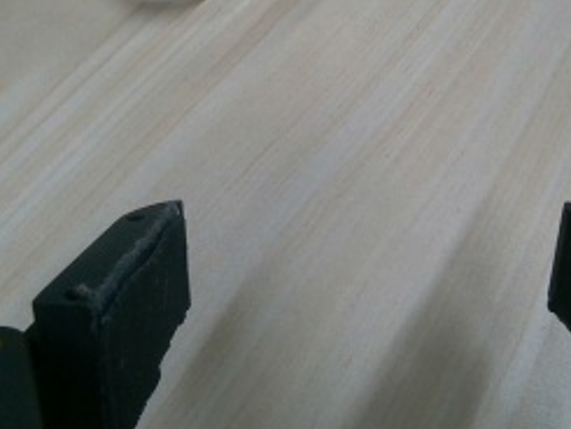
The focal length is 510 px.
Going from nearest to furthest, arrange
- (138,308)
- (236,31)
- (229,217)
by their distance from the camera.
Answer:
(138,308)
(229,217)
(236,31)

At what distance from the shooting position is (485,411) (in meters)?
0.113

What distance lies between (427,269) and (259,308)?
4.3 cm

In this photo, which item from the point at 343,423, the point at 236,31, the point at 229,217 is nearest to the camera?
the point at 343,423

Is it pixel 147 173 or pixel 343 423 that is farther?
pixel 147 173

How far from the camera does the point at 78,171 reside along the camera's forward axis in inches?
5.51

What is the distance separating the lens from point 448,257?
5.06 inches

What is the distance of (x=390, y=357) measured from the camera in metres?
0.118

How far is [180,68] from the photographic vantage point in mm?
155

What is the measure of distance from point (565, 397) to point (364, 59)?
0.357 feet

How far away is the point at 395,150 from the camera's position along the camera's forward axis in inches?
5.60

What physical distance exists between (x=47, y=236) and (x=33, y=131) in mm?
33

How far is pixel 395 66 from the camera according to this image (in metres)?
0.155

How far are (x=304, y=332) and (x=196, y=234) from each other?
37mm

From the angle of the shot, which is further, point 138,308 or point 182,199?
point 182,199

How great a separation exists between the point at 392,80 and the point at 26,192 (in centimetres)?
10.8

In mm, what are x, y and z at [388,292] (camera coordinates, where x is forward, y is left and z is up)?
(125, -26, -19)

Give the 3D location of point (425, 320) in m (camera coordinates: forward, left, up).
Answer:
(0.122, -0.034, -0.026)

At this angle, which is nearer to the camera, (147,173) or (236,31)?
(147,173)

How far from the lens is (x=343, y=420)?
0.113 m

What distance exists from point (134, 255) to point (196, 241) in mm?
57

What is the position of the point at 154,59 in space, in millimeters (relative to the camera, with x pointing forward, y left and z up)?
(157, 39, 47)

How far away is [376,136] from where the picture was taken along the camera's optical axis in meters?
0.144
